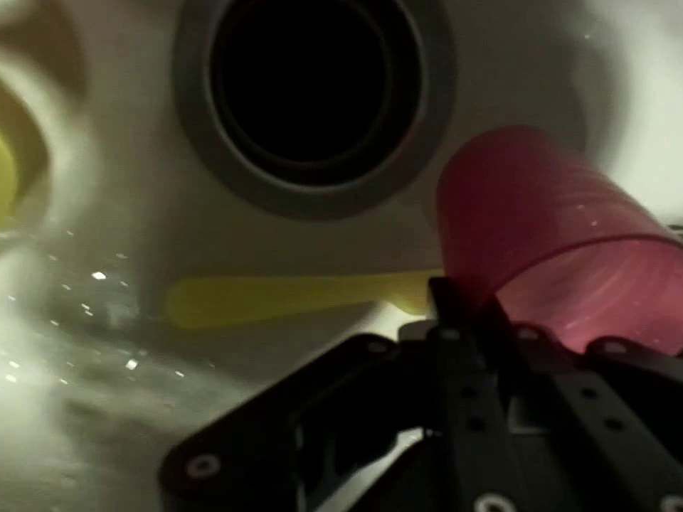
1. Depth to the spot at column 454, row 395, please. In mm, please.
95 millimetres
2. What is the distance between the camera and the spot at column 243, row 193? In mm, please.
213 millimetres
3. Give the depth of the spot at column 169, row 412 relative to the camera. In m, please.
0.226 metres
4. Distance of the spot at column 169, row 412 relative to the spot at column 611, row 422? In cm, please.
18.7 centimetres
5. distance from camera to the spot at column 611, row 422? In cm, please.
8.7 centimetres
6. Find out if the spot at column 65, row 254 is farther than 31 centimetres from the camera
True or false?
false
